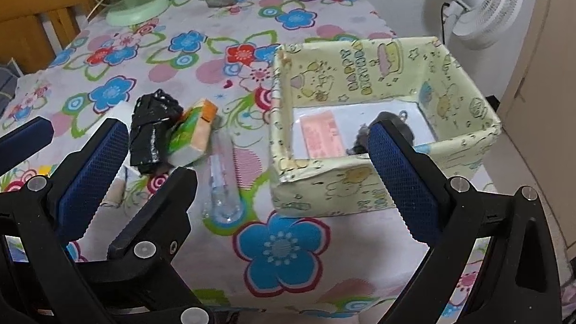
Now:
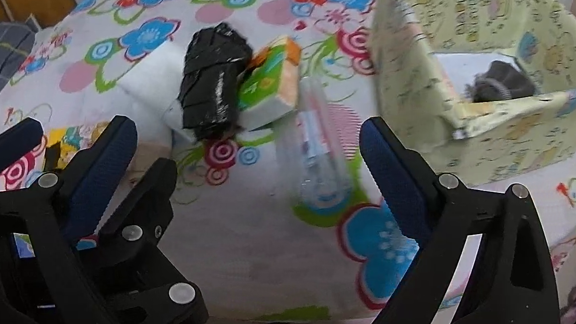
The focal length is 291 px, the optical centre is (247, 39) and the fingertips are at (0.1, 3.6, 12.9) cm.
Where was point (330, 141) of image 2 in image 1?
[228, 177]
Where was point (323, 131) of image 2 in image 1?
[223, 170]
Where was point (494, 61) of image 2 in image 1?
[382, 112]
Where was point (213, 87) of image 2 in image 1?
[148, 139]
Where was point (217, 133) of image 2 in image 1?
[153, 169]
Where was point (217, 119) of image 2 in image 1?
[152, 160]
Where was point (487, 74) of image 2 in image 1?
[371, 124]
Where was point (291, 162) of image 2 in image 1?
[203, 190]
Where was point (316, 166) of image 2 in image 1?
[216, 193]
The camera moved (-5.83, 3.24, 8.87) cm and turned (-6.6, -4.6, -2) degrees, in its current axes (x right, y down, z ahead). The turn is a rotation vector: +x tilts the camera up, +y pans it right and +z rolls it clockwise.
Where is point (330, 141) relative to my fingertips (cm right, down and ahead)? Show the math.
In image 1: (228, 177)
Lens distortion: too large to triangulate
Estimated depth: about 18.5 cm
Right of the camera: about 5.7 cm
Down from the camera: about 7.0 cm
Offset = (right, down, depth) - fingertips = (5.7, 7.0, 18.5) - (0.1, 3.6, 12.9) = (5.6, 3.4, 5.6) cm
Would the fingertips close on that exact spot? no
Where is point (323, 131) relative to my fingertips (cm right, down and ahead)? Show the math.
In image 1: (223, 170)
Lens distortion: too large to triangulate
Estimated depth: about 19.3 cm
Right of the camera: about 5.4 cm
Down from the camera: about 6.5 cm
Offset = (right, down, depth) - fingertips = (5.4, 6.5, 19.3) - (0.1, 3.6, 12.9) = (5.3, 2.9, 6.4) cm
Would the fingertips close on that exact spot? no
